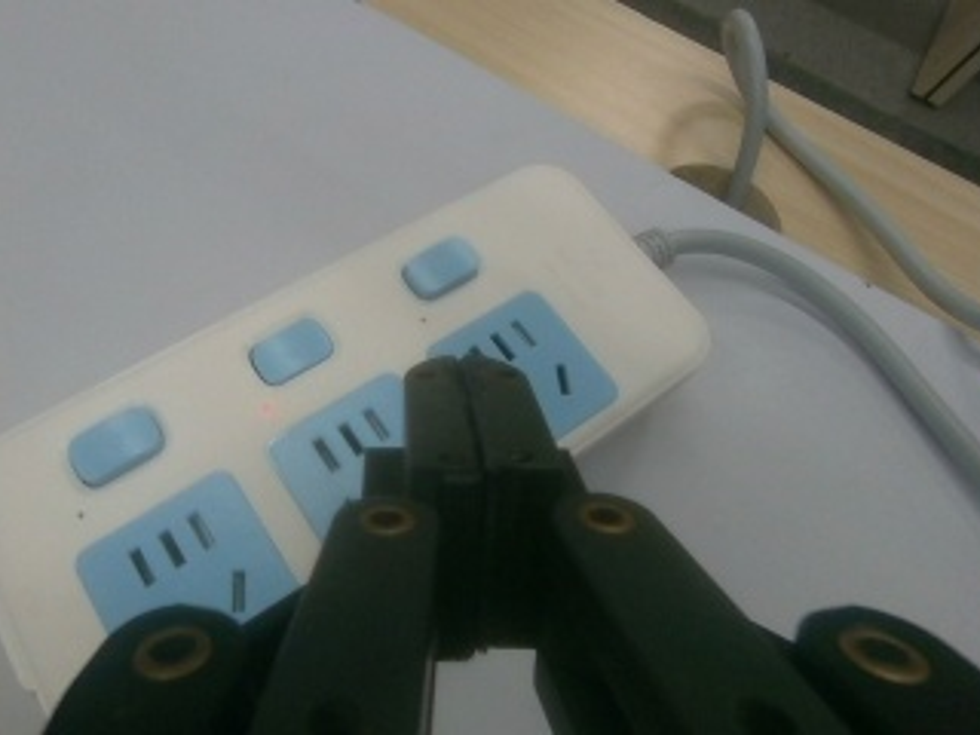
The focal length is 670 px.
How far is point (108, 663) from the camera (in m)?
0.056
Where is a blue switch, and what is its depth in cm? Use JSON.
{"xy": [295, 347], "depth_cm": 15.2}
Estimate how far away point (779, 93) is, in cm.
28.5
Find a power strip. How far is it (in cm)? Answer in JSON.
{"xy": [154, 497], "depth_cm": 13.5}
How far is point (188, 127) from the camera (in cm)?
21.3
